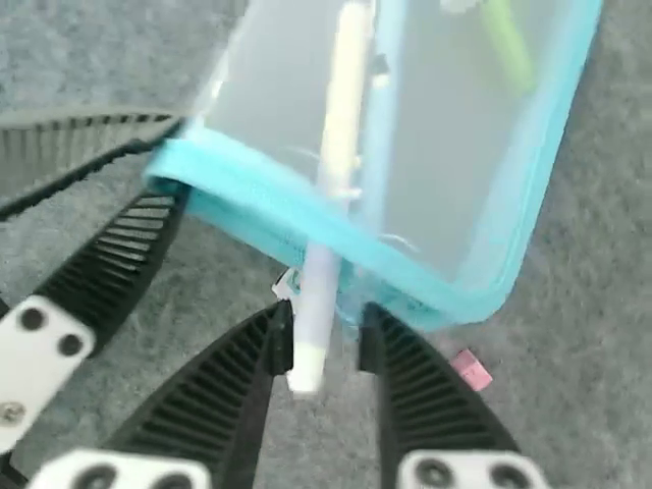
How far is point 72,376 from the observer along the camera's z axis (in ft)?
0.821

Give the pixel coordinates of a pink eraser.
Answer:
[468,369]

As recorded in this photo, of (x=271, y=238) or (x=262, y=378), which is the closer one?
(x=262, y=378)

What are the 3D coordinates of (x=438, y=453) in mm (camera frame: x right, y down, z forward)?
(19, 37, 83)

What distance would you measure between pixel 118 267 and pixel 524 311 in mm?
206

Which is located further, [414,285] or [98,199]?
[98,199]

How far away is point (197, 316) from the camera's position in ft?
0.805

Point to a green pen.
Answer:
(504, 41)

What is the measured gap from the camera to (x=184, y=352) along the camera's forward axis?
0.818ft

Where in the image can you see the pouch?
(438, 154)

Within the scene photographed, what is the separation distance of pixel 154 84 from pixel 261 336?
16.7 centimetres

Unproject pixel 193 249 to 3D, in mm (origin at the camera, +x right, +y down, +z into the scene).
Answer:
(-74, 2, 238)

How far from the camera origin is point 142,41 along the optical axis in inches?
8.61

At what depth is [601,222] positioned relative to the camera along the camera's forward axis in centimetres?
24.0

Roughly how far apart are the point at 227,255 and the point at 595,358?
0.684 feet

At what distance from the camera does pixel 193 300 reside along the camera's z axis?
24.4 cm

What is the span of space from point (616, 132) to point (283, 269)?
0.597 feet

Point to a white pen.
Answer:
(309, 356)

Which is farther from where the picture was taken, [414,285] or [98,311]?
[414,285]

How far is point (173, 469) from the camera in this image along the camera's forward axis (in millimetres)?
69

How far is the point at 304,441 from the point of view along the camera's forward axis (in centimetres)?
26.1
